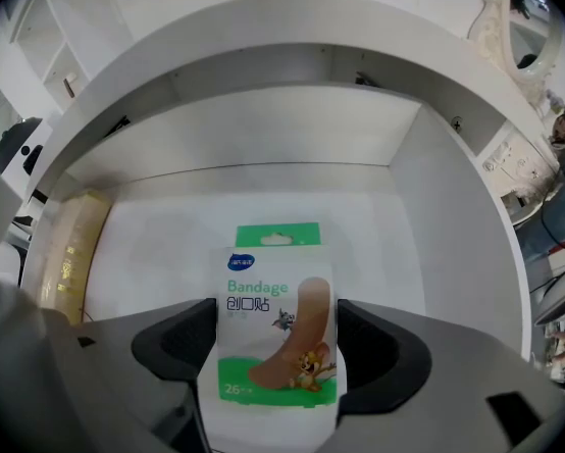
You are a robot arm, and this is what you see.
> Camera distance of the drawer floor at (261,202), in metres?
Estimated at 0.140 m.
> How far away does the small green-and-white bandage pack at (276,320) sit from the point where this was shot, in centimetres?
Around 7.8 cm.
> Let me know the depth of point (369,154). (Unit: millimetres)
Estimated at 134 mm.
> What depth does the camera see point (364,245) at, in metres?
The depth is 0.118 m.
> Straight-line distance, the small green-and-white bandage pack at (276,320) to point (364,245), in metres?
Best guess: 0.089 m.
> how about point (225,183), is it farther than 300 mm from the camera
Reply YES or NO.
NO.
